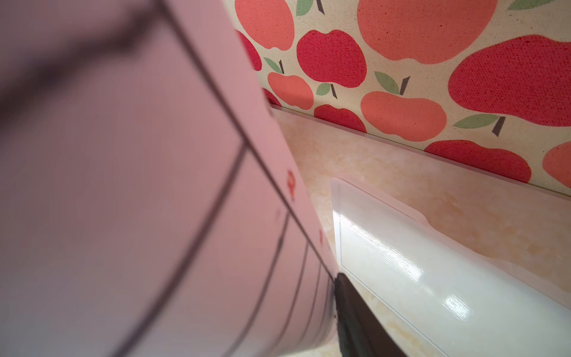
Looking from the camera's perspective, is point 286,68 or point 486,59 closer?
point 486,59

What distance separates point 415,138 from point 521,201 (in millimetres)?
217

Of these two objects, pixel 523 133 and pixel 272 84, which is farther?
pixel 272 84

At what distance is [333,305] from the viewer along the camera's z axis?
4.04 inches

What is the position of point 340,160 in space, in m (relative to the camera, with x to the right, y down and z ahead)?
(0.150, -0.030, 0.554)

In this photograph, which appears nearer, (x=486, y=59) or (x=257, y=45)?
(x=486, y=59)

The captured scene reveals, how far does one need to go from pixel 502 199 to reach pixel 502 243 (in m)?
0.08

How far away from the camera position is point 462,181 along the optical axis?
0.43 m

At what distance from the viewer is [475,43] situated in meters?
0.29

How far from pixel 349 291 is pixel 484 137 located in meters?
0.49

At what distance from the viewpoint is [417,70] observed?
37.3 centimetres

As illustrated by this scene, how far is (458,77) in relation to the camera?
34.1 cm

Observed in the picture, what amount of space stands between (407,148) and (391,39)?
0.833ft

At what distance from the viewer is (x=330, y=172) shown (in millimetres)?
550

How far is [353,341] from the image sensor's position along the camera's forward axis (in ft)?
0.22

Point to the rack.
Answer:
(417, 272)

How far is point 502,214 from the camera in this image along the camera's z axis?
380 mm

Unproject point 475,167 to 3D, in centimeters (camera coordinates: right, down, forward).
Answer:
(41.4, -0.9, 43.9)
